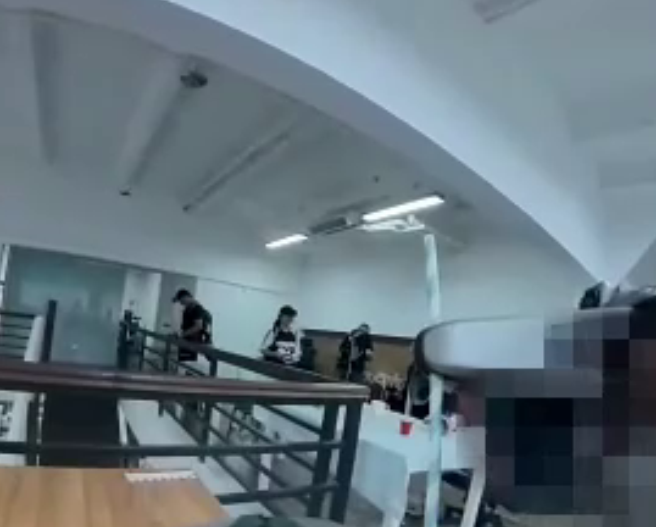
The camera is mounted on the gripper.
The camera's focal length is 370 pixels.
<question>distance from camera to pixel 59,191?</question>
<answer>5489 millimeters.</answer>
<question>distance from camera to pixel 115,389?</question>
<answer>873 millimeters.</answer>
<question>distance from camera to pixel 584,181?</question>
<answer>3540 millimeters.</answer>
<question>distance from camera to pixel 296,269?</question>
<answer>8010 millimeters.</answer>
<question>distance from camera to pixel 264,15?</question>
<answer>1288 millimeters.</answer>
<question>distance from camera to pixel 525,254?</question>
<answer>4861 millimeters.</answer>
